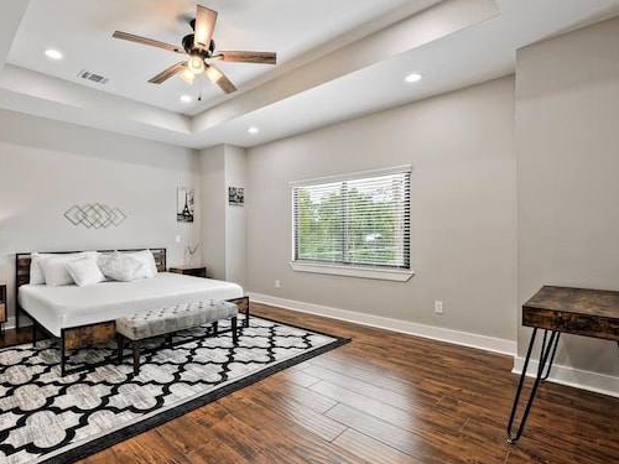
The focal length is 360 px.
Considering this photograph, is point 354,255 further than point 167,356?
Yes

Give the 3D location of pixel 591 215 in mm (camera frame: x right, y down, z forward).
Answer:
(2120, -121, 2866)

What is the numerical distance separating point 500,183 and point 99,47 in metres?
4.22

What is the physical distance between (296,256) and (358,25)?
3.37 metres

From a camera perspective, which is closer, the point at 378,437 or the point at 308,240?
the point at 378,437

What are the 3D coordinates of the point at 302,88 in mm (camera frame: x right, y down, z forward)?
(-87, -1575, 3921)

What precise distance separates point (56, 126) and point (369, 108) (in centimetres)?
423

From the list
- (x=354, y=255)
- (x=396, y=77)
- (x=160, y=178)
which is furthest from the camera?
(x=160, y=178)

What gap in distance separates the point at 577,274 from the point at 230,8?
348 cm

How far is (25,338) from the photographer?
12.5 feet

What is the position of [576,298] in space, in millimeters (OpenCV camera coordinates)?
(1680, 425, 2387)

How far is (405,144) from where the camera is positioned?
4.43 metres

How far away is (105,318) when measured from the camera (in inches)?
123

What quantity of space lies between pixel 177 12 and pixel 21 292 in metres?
3.64

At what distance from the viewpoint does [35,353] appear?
3.36 meters

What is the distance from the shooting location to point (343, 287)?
500 centimetres

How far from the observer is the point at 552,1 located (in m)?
2.60

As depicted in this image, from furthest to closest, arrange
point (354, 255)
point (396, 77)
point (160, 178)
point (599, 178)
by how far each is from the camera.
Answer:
1. point (160, 178)
2. point (354, 255)
3. point (396, 77)
4. point (599, 178)

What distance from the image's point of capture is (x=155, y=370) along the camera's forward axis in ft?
9.86

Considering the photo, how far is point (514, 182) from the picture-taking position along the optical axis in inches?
145

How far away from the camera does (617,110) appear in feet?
9.15

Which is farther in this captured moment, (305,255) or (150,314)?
(305,255)

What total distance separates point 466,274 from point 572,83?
195 centimetres
